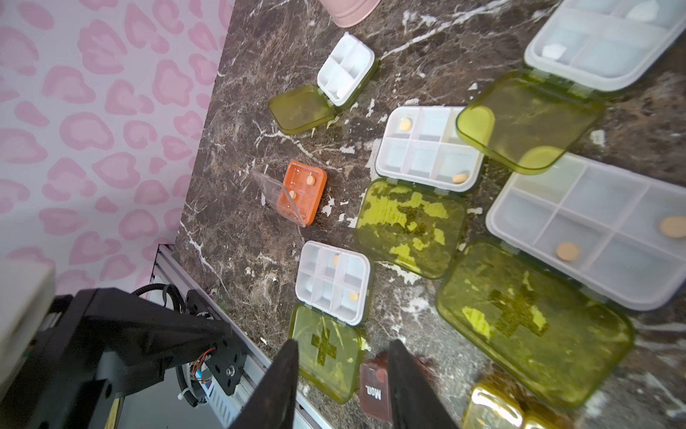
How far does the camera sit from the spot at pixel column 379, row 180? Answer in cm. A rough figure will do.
25 cm.
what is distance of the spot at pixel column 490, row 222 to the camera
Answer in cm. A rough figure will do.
18 cm.
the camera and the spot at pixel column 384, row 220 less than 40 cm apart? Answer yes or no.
Yes.
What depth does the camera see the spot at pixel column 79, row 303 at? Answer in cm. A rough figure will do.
14 cm.
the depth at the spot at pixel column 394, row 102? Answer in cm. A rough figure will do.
26 cm.
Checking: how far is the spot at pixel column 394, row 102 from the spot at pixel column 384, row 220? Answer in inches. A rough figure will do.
5 in.
